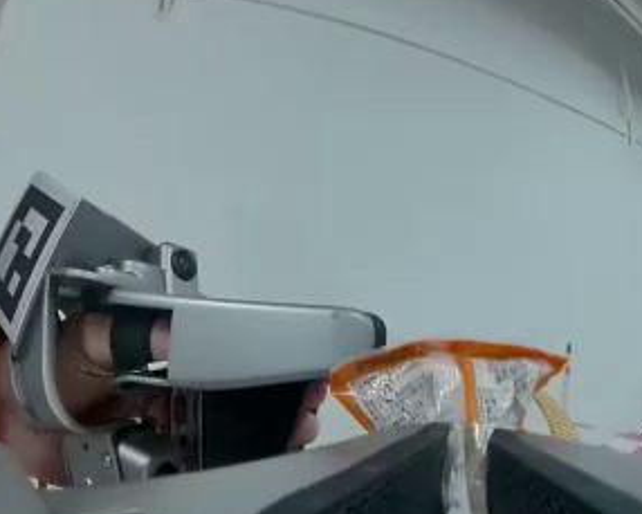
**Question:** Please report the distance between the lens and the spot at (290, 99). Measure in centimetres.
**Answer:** 107.1 cm

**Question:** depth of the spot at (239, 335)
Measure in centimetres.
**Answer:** 12.7 cm

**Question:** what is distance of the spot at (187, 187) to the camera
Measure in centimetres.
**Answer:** 99.7 cm

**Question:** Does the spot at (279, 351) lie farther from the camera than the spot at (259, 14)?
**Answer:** no

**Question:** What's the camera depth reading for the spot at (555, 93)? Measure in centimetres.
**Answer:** 132.9 cm

